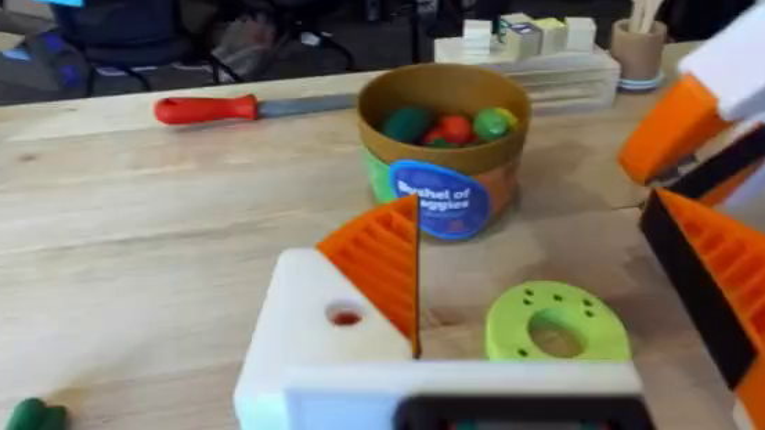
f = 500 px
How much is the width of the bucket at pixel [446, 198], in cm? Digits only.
11.6
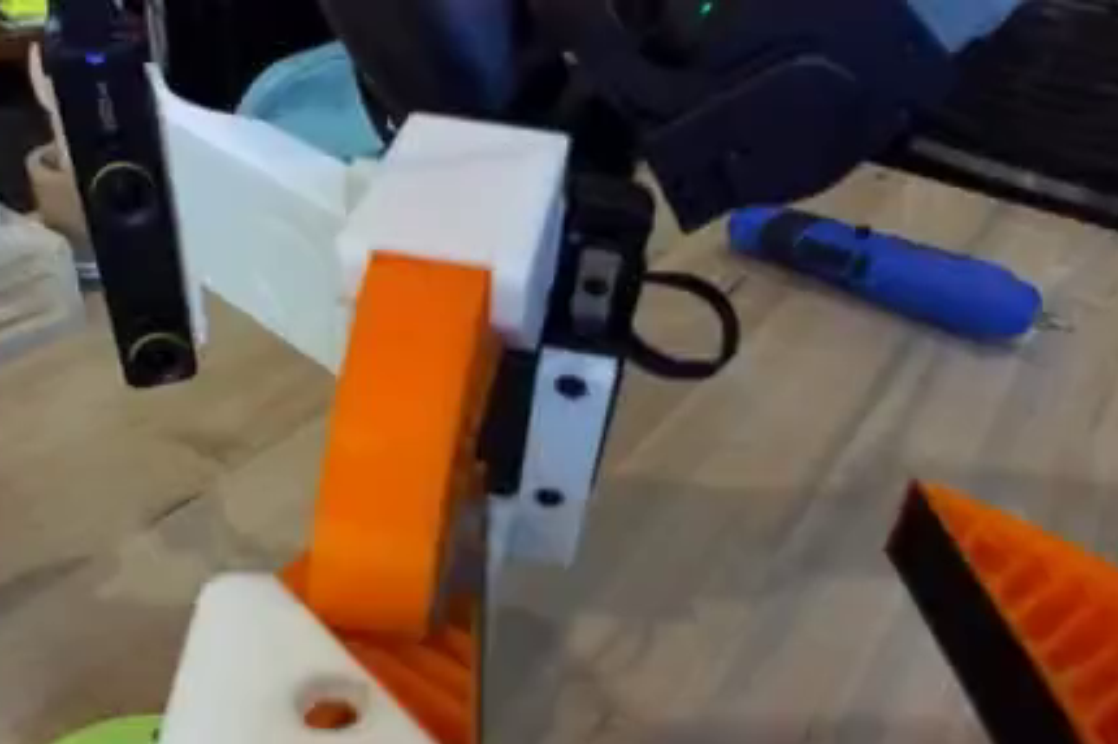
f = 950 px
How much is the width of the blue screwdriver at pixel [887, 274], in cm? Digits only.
4.6
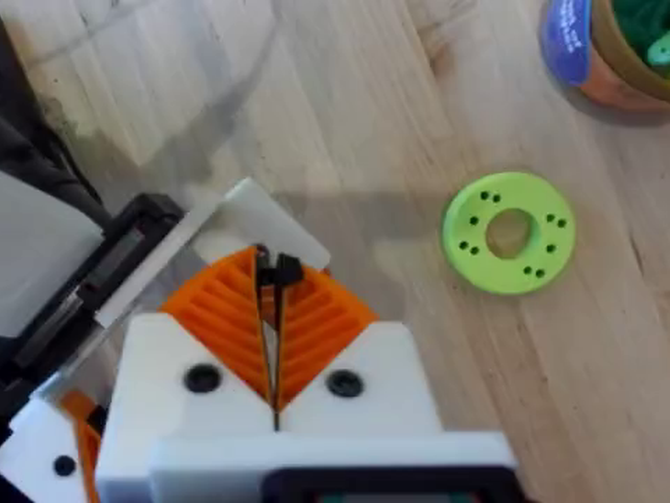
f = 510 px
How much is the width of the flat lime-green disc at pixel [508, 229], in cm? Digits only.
9.0
